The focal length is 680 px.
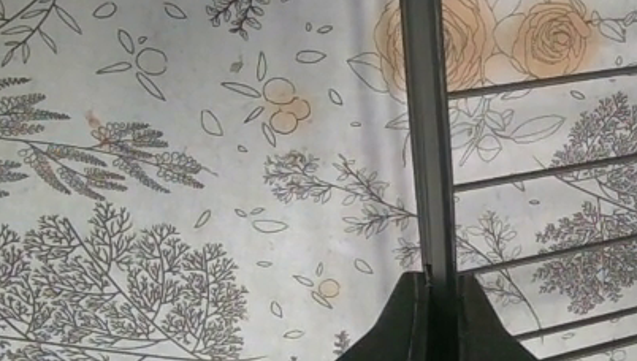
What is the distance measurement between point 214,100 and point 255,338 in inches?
3.38

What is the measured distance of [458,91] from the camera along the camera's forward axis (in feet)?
0.731

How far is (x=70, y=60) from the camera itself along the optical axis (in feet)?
0.683

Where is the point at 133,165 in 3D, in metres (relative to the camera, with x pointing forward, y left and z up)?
(0.221, 0.054, 0.004)

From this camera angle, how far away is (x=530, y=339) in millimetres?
263

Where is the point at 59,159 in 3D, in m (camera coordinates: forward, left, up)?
(0.218, 0.074, 0.006)

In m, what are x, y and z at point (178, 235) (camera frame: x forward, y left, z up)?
(0.230, 0.043, -0.018)

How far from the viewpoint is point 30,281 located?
0.756ft

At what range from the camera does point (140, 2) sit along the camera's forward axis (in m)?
0.204

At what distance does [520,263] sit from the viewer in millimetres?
250

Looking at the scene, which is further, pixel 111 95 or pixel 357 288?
pixel 357 288

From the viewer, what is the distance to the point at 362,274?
9.57 inches

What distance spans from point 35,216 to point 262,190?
66mm

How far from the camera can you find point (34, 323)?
0.773ft

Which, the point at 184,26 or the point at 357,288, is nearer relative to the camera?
the point at 184,26

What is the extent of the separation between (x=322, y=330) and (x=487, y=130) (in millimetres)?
93

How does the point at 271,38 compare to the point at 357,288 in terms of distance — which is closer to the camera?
the point at 271,38

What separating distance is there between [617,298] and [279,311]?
0.443 feet

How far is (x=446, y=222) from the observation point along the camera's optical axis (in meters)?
0.108

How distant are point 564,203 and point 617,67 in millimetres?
53

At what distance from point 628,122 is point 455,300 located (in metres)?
0.152
